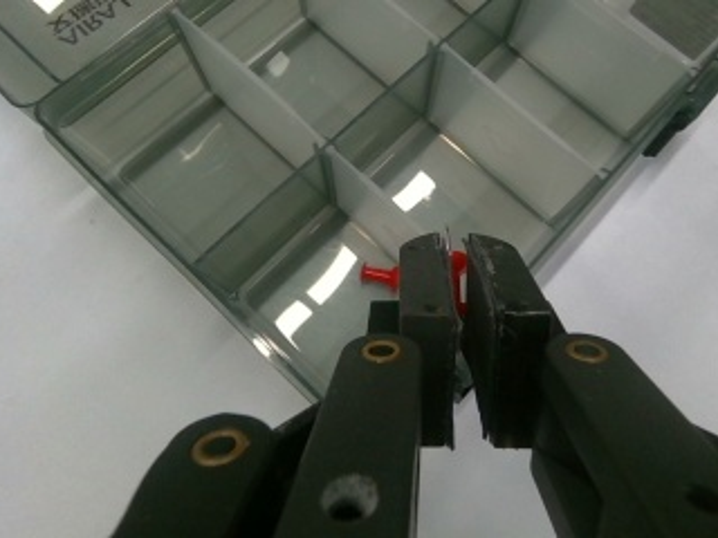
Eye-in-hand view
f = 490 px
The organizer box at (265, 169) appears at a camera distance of 178 millimeters.
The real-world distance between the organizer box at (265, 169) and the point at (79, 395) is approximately 96 millimeters.
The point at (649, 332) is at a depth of 163 millimeters.
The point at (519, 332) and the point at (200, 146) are 146 millimeters apart.
